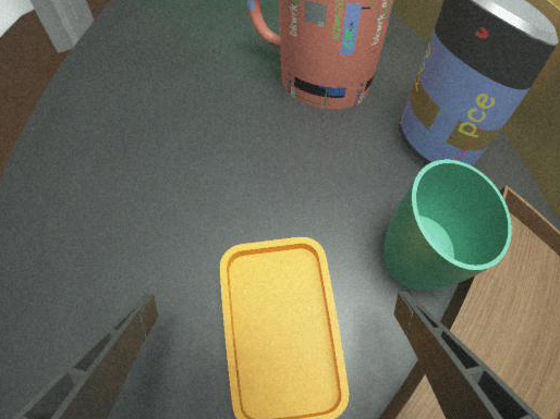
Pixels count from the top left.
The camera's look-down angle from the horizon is 62°.
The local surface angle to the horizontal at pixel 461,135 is 90°.
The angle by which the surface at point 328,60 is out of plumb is 1°.
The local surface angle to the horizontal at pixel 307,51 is 89°.
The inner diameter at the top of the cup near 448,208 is 5.0 centimetres.
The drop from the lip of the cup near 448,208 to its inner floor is 4.9 centimetres.
